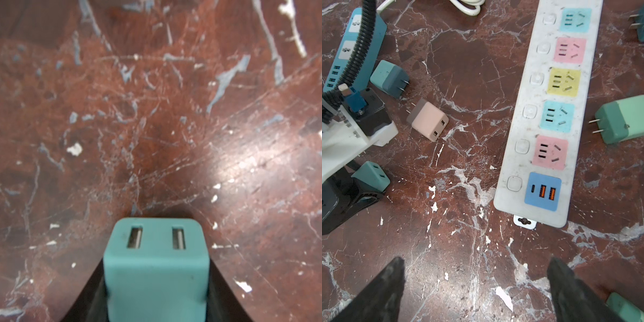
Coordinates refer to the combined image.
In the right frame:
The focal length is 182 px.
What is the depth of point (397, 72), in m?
0.281
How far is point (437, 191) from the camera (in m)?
0.256
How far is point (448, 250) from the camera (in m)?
0.238
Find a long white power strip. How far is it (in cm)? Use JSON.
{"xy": [544, 111], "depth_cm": 21.8}
